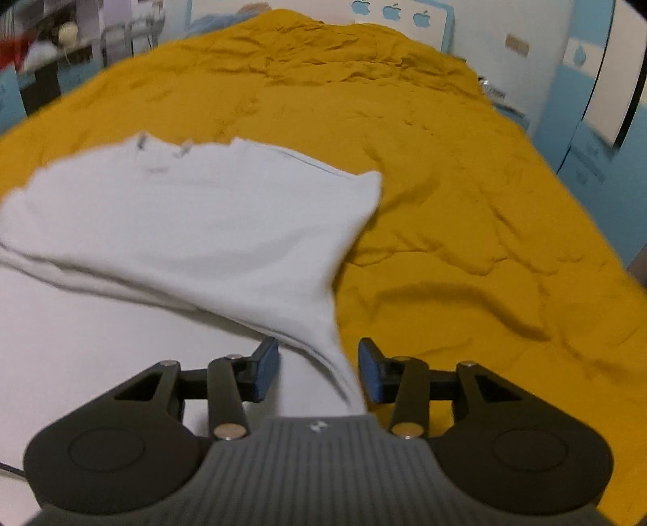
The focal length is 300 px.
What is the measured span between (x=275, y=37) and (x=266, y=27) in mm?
89

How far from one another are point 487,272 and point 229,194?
0.26 meters

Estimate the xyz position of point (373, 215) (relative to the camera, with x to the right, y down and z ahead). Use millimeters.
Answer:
(50, -56, 281)

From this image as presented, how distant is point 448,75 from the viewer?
3.271 ft

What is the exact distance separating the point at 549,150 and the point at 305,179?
1.92 meters

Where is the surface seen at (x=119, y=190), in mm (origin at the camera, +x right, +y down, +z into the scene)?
(-241, -100, 294)

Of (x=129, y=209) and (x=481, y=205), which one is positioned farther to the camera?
(x=481, y=205)

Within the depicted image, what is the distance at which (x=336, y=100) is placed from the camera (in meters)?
0.54

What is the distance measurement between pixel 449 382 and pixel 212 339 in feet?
0.48

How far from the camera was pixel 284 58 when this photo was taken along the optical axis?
3.115 ft

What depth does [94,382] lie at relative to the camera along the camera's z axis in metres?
0.14

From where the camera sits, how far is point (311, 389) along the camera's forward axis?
0.15 meters

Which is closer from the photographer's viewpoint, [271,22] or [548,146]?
[271,22]

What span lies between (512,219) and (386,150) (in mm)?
191

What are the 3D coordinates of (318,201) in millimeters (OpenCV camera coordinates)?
(-2, -72, 293)

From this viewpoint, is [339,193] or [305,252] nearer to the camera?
[305,252]

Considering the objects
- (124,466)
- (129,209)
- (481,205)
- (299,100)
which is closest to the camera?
(124,466)

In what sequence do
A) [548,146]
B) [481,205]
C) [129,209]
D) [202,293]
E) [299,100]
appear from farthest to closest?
[548,146] → [299,100] → [481,205] → [129,209] → [202,293]

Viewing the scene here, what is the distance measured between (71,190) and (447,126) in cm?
66.3

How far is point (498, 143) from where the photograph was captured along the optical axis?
0.52m

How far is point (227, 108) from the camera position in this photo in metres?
0.50

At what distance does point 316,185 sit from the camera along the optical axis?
0.31 meters

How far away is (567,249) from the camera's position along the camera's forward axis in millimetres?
287
